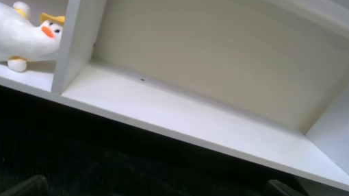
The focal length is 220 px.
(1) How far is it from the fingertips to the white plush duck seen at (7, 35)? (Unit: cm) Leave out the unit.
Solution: 30.3
